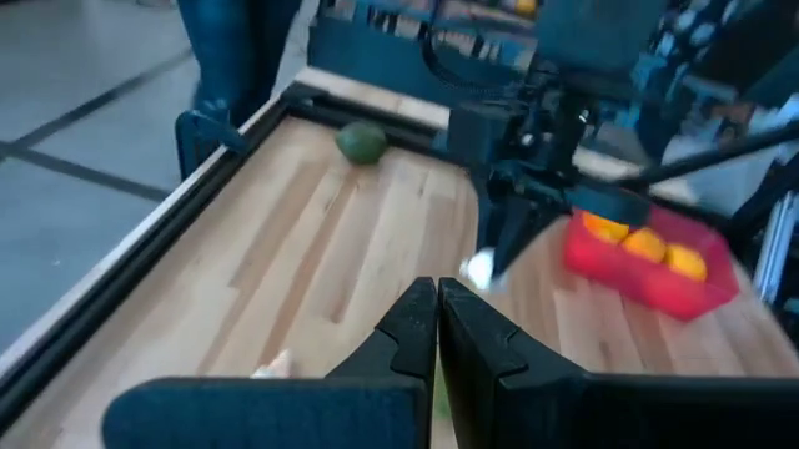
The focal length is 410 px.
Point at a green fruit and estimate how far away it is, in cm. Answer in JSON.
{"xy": [362, 142], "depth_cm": 54.9}
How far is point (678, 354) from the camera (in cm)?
44.6
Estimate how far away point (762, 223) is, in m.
0.596
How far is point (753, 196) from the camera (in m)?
0.596
